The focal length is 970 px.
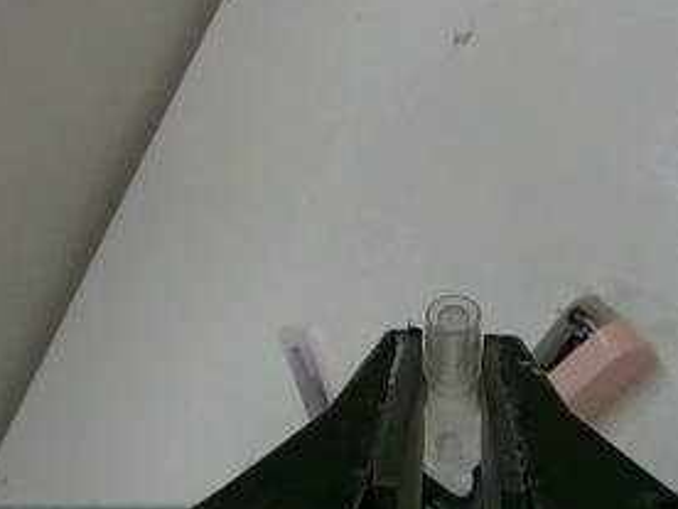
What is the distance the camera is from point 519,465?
91mm

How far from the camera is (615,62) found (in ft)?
1.496

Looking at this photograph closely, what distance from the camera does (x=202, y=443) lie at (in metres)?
0.578

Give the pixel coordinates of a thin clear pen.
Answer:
[453, 315]

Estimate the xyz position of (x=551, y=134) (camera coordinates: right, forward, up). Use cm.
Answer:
(10.5, 47.0, 6.0)

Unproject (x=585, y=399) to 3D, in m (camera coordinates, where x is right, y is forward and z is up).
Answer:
(0.100, 0.386, -0.059)

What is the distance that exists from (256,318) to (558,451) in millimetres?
496

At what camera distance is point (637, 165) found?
42.6 cm

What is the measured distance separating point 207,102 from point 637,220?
39.1 cm

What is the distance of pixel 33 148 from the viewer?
0.727 m

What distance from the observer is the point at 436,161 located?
1.718ft

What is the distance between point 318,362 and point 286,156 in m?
0.155

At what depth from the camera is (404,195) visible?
53.2cm

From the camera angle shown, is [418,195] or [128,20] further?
[128,20]

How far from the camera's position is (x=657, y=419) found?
376mm

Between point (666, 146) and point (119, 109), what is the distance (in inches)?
18.39

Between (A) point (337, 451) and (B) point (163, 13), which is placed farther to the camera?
(B) point (163, 13)

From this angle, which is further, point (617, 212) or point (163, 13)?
point (163, 13)
